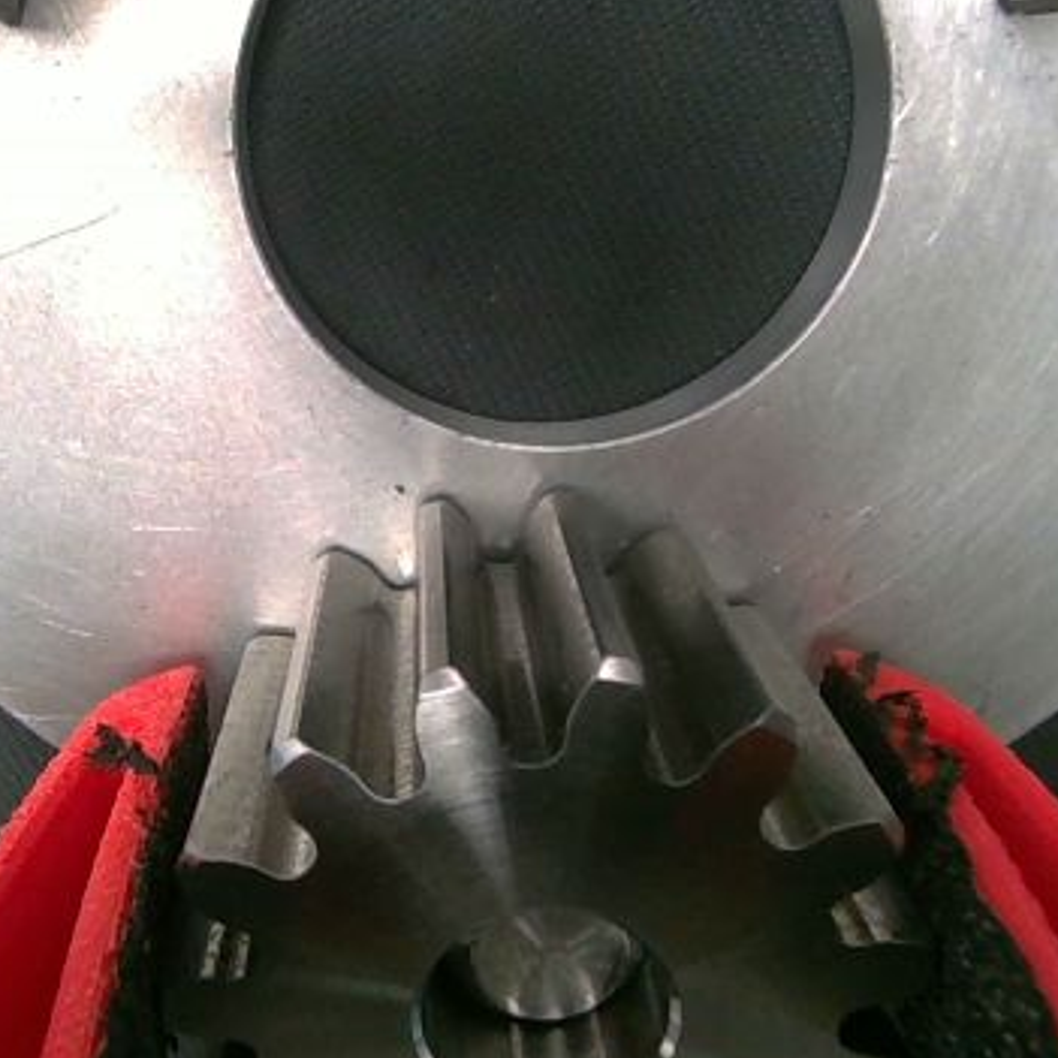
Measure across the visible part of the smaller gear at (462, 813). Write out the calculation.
True size ≈ 4.4 cm
Edge pixels: (198, 816), (889, 810)
Size in pixels = √((889 - 198)² + (816 - 810)²) = 691 px
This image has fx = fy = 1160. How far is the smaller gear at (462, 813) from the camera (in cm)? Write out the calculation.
Distance = focal length · true size / size in pixels = 1160 · 4.4 / 691 = 7.4 cm
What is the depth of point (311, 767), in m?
0.070
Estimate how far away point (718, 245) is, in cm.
9.6
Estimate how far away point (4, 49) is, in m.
0.086
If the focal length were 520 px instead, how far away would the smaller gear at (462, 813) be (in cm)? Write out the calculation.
Distance = focal length · true size / size in pixels = 520 · 4.4 / 691 = 3.3 cm
